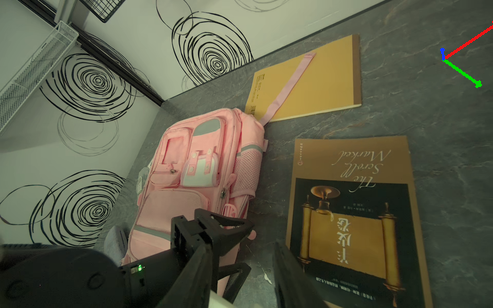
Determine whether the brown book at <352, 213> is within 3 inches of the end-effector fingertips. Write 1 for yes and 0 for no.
0
